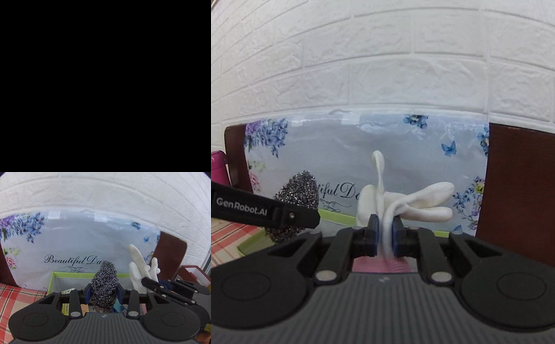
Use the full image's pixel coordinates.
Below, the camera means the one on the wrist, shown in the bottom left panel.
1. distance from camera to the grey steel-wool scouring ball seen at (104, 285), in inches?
4.9in
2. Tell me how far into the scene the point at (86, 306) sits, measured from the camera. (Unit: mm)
233mm
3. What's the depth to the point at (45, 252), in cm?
21.9cm
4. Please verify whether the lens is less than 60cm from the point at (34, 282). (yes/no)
yes
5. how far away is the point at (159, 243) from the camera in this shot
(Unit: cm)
27.5cm
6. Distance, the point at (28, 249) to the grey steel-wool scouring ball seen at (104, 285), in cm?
22.4cm
